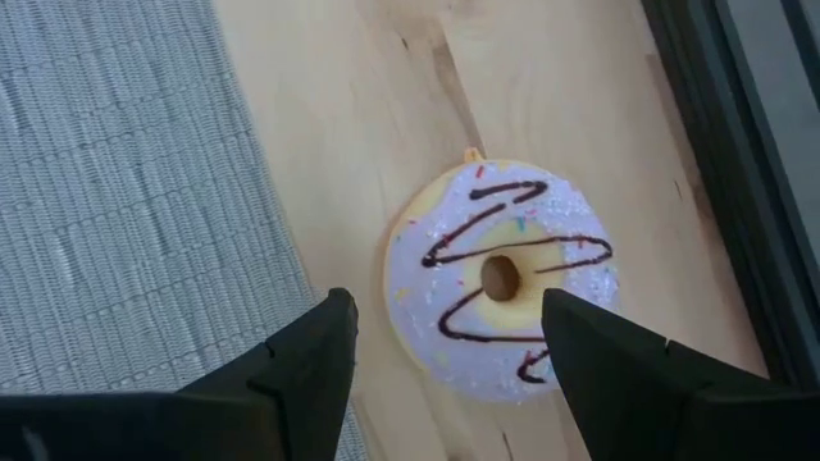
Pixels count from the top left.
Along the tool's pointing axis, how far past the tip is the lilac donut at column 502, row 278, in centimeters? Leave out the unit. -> 5
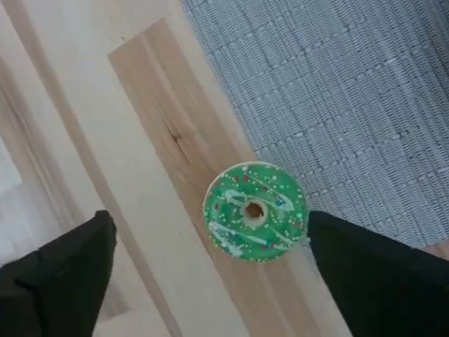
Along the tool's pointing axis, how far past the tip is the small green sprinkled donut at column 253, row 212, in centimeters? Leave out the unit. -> 3
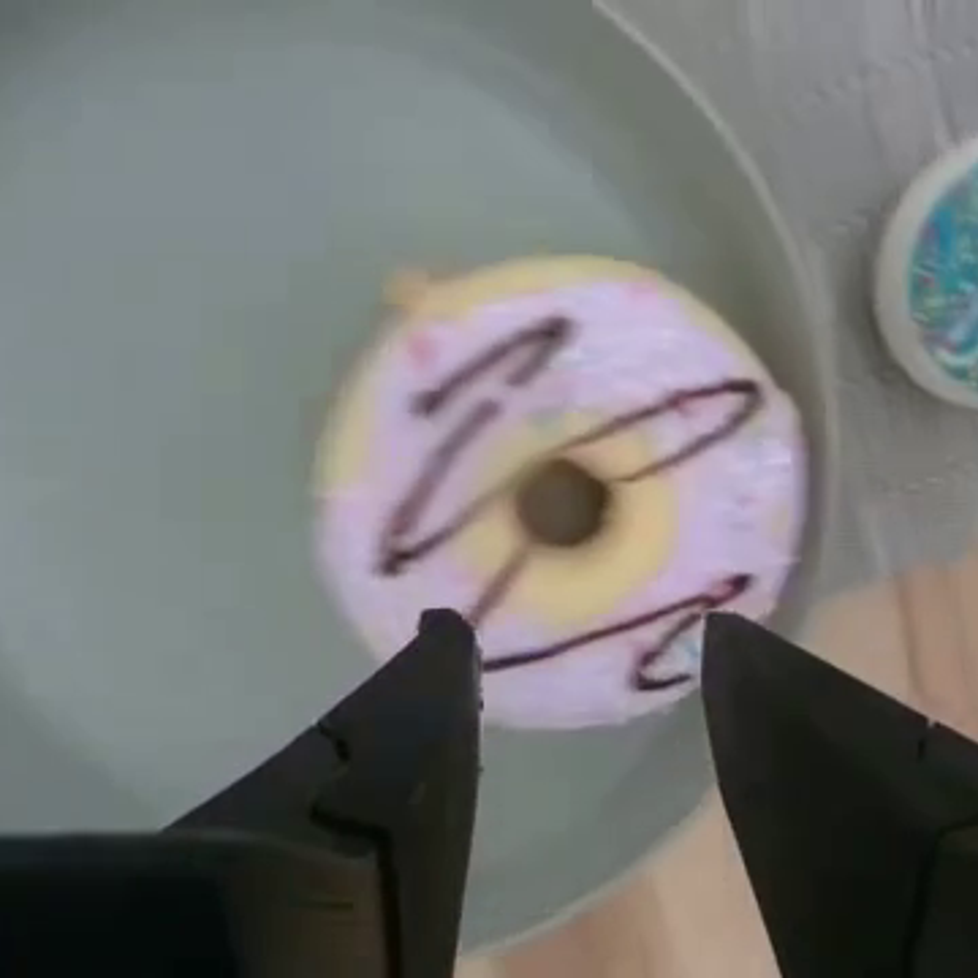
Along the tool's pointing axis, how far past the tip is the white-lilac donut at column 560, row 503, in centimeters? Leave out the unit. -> 4
